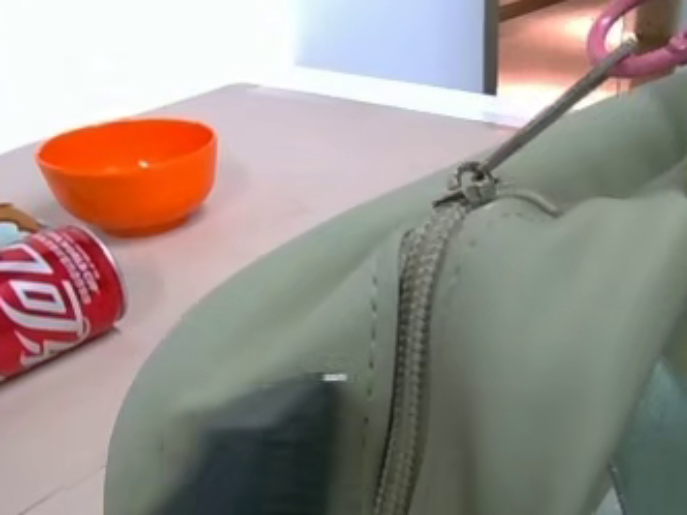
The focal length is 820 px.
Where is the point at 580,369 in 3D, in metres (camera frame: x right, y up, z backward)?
(0.026, -0.012, -0.089)

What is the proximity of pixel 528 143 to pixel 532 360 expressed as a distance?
0.161 feet

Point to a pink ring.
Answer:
(638, 32)

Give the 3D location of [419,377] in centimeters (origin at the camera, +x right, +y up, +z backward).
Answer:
(0.9, -1.5, -9.9)

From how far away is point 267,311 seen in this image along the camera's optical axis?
12.1 cm

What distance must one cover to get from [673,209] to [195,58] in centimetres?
81.7

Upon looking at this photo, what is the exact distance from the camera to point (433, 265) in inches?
4.04

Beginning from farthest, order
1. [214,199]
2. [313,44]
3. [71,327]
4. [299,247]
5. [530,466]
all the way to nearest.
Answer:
[313,44], [214,199], [71,327], [299,247], [530,466]

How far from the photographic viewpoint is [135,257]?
0.514 meters

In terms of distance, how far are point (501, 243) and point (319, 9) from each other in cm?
93.3

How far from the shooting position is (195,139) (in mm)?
586

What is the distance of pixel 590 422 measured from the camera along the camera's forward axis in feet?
0.284

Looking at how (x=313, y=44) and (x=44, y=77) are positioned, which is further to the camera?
(x=313, y=44)

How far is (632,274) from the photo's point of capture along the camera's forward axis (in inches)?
3.70

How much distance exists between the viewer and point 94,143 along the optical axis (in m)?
0.589

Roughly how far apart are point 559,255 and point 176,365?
0.059 metres

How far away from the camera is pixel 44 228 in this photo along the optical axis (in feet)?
1.434

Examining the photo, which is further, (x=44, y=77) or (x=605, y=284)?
(x=44, y=77)
